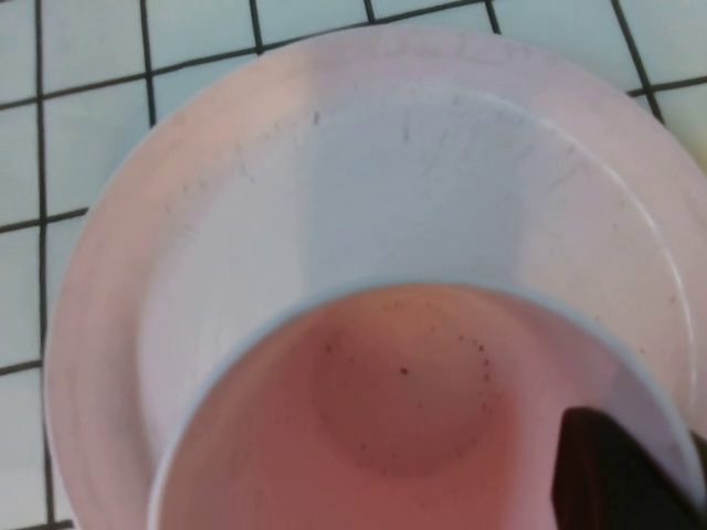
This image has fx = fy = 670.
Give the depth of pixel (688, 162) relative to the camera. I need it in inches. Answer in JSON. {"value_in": 7.8}
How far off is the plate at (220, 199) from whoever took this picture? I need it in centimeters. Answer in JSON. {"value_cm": 21.7}
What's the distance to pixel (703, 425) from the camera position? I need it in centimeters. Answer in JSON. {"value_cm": 18.3}
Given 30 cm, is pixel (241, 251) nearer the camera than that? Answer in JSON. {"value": true}
